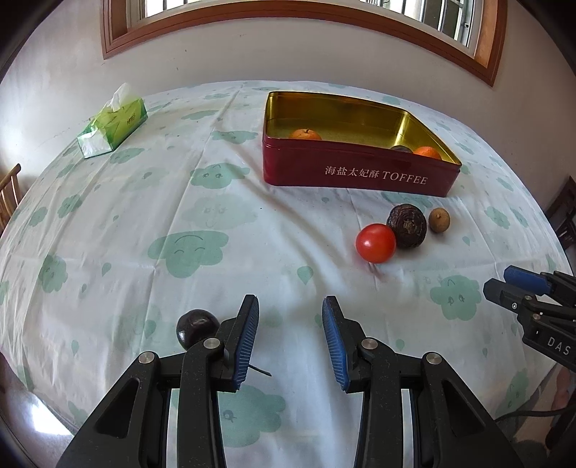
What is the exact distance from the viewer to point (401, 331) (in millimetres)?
133

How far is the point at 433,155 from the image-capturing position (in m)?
0.199

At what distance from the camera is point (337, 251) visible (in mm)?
171

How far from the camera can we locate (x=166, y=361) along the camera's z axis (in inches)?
2.66

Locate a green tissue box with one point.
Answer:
(113, 122)

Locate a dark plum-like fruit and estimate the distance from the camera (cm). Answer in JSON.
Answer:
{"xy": [196, 327], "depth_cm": 11.2}

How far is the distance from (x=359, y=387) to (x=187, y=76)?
0.878 m

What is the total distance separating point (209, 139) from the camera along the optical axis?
0.270 m

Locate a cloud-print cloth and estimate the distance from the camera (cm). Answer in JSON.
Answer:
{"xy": [202, 216], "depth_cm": 18.6}

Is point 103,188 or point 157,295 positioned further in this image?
point 103,188

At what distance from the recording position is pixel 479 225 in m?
0.207

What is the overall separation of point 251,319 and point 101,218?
0.216m

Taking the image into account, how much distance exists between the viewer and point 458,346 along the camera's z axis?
0.124 meters

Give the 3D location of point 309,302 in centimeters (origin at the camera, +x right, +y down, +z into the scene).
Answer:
(1.3, 3.9, 14.5)

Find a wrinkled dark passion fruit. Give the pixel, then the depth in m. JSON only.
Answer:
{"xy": [407, 225], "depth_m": 0.166}

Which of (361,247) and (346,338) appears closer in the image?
(346,338)

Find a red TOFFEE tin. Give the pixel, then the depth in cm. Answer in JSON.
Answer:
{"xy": [360, 173], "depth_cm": 20.6}

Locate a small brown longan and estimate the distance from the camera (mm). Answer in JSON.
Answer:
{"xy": [439, 220], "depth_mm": 179}

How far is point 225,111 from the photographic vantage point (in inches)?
13.53

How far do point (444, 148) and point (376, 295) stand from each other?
23.2 cm

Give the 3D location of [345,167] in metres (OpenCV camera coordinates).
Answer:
(0.054, -0.073, 0.201)

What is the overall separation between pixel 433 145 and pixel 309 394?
331mm

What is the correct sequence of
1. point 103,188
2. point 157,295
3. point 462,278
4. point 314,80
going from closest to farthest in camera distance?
point 157,295, point 462,278, point 103,188, point 314,80
